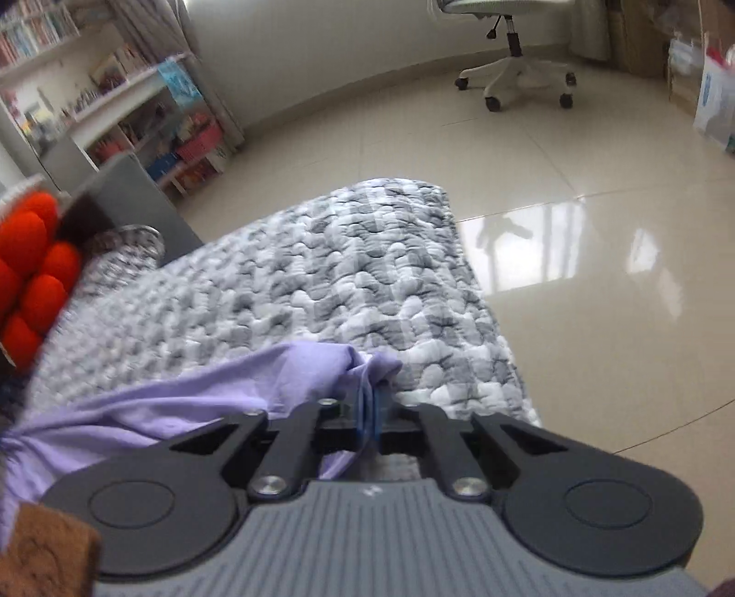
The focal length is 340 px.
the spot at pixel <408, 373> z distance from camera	181 mm
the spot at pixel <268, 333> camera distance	225 mm
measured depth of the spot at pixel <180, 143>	1507 mm
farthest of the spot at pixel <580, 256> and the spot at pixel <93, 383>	the spot at pixel <580, 256>
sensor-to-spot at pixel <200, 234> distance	1259 mm
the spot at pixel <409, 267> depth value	245 mm
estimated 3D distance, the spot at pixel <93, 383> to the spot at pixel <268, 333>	214 mm
